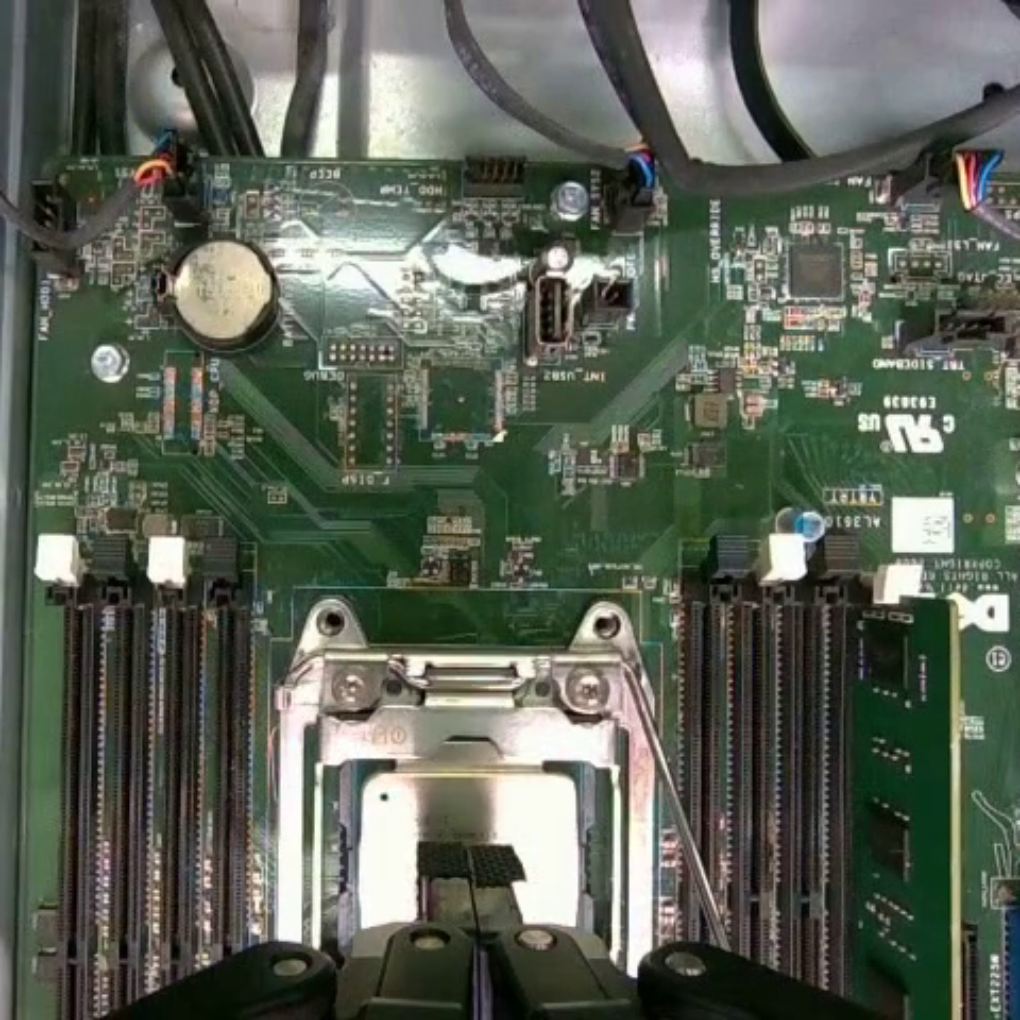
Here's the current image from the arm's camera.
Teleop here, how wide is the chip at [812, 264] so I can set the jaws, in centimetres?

1.1

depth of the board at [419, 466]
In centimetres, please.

17.3

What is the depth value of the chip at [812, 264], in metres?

0.175

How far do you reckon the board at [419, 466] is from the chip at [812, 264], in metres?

0.093

